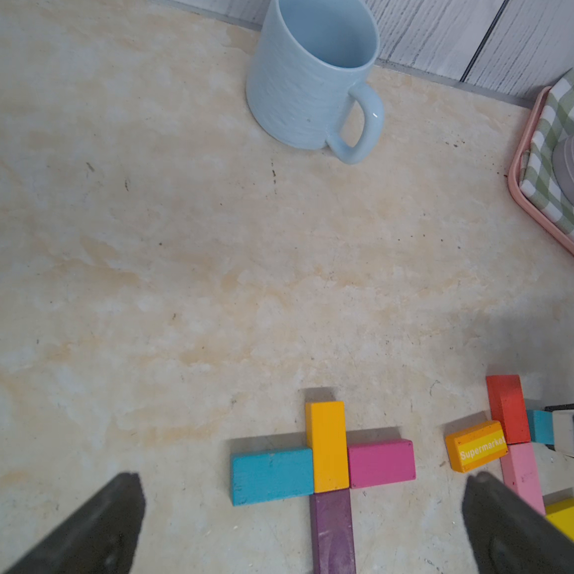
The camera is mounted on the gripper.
> From the hand camera, give the light-blue mug at (327, 84)'s vertical offset from the gripper centerline. Measure in m.
0.105 up
> Is the pink block at (383, 460) on the left or right of the gripper as seen in the photo?
right
> If we only count the gripper's forward direction, how far is the yellow block at (323, 413) from the fingertips, in m? Digits only.
0.130
